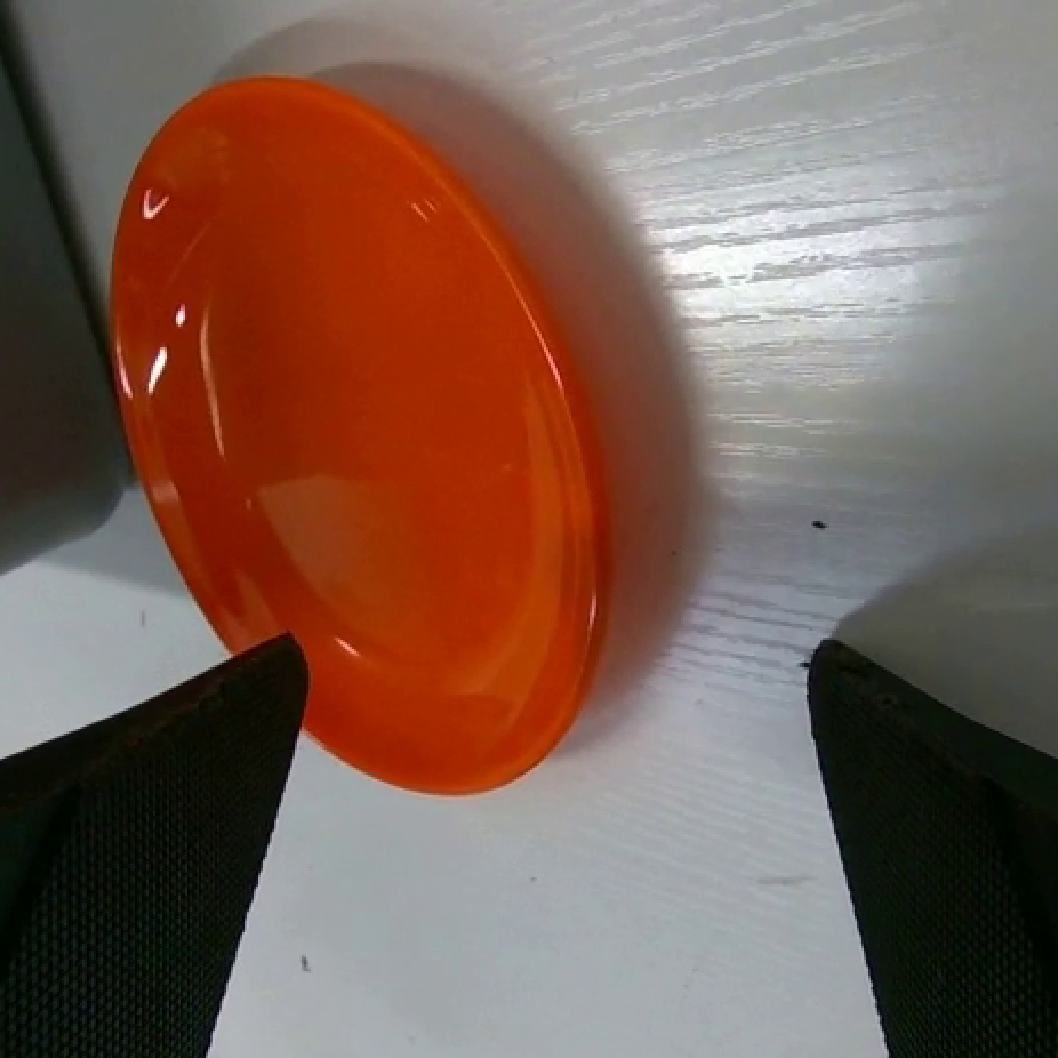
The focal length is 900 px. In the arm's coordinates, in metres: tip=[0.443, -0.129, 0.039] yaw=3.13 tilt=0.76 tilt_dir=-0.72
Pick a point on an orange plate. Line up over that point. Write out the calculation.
Orange plate: pixel (353, 423)
Where the gripper would land: (605, 624)
Error right in the picture ~ -0.070 m
Error up in the picture ~ 0.024 m
Picture right, in the arm's axes = (cos(yaw), sin(yaw)) = (cos(3.13), sin(3.13)) = (-1.000, 0.012)
Picture up, in the arm's axes = (-sin(yaw), cos(yaw)) = (-0.012, -1.000)
Move = error right * picture right + error up * picture up = -0.070 * (-1.000, 0.012) + 0.024 * (-0.012, -1.000) = (0.070, -0.025) m
Goal = tip + move = (0.443, -0.129) + (0.070, -0.025) = (0.513, -0.154) m
Distance to move = sqrt(0.070**2 + (-0.025)**2) = 0.074 m
Lined up to begin with (within 0.02 m)? 0.074 >= 0.02, so no
